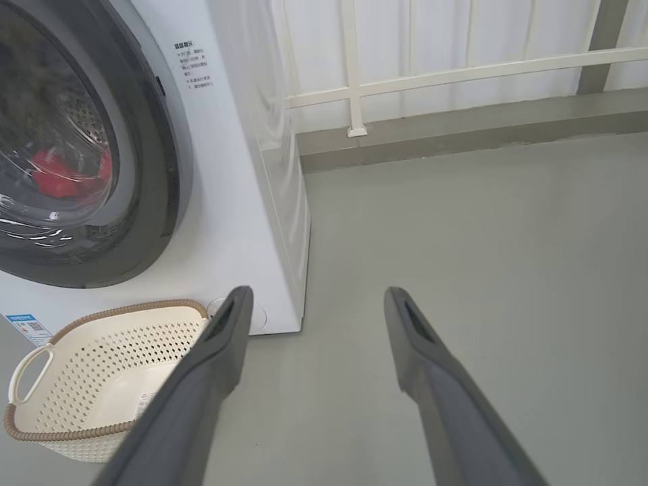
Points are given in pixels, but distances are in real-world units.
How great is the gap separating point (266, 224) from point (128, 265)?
21.9cm

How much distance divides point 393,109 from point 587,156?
71.6cm

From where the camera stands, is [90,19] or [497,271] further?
[497,271]

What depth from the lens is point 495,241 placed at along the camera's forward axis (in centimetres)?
80.7

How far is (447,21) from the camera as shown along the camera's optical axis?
47.50 inches

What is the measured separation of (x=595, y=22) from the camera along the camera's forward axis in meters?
1.20

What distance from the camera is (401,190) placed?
3.578 ft

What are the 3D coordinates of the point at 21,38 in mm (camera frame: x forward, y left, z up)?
(365, 349, 238)

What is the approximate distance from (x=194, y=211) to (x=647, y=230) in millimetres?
956

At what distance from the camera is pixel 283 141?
2.198 ft

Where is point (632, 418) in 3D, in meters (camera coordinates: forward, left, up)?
(0.440, -0.432, -0.245)

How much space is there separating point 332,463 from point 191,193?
1.428 ft

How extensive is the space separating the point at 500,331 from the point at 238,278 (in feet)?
1.57

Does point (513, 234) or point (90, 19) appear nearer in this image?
point (90, 19)

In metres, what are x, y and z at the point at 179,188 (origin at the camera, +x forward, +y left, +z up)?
(0.423, 0.187, 0.070)

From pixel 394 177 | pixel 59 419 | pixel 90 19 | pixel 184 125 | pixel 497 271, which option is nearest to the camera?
pixel 90 19

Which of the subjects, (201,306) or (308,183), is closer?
(201,306)

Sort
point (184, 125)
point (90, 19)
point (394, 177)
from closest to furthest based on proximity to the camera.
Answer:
1. point (90, 19)
2. point (184, 125)
3. point (394, 177)

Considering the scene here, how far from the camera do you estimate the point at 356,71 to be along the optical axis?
1.24 m

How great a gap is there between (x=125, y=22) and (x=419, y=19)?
3.816ft

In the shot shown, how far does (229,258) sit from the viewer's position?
0.52 meters

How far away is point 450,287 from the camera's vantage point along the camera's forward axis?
70.7 cm

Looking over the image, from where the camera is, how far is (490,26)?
3.987ft
